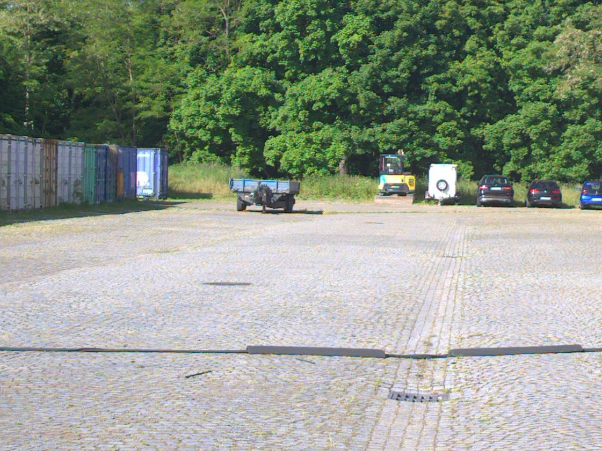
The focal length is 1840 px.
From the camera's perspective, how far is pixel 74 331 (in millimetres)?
17691

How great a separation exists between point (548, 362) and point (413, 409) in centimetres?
302

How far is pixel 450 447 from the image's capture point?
1106 centimetres

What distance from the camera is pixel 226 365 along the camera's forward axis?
1505 cm

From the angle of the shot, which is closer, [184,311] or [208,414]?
[208,414]

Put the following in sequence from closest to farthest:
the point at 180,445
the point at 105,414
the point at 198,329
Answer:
the point at 180,445, the point at 105,414, the point at 198,329

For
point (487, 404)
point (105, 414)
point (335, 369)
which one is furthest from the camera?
point (335, 369)

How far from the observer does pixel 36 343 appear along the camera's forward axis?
54.1 ft

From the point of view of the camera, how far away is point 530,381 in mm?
14456

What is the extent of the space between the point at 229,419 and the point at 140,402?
103cm

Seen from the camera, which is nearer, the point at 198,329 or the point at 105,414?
the point at 105,414

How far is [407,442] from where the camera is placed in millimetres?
11246

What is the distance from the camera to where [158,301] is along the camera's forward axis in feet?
72.2

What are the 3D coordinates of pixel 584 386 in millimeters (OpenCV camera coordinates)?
(2144, 1213, 13866)

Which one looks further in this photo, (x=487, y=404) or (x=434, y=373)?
(x=434, y=373)

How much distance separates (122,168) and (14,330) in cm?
5920

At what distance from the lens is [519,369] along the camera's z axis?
50.0 ft

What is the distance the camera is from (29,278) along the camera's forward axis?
2704 cm

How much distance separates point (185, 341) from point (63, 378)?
308 cm

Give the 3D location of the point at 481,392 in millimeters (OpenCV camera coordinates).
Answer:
(1390, 1277, 14134)

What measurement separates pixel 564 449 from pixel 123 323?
8517mm

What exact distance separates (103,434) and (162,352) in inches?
189

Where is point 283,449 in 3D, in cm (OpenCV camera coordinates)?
(-10, 128, 1055)
